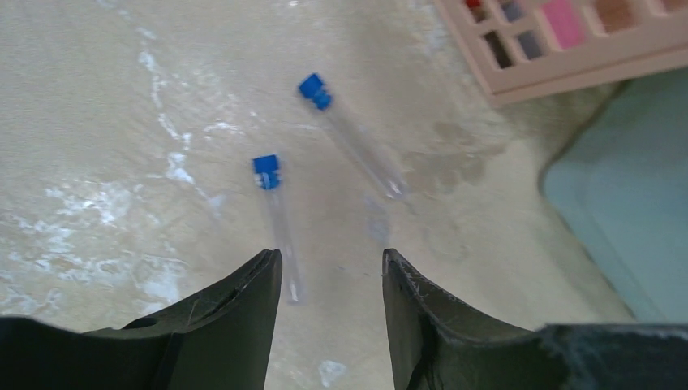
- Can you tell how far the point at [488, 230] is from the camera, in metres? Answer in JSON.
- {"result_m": 0.227}
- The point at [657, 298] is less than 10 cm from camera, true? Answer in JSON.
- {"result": false}
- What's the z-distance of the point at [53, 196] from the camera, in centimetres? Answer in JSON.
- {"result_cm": 16.6}
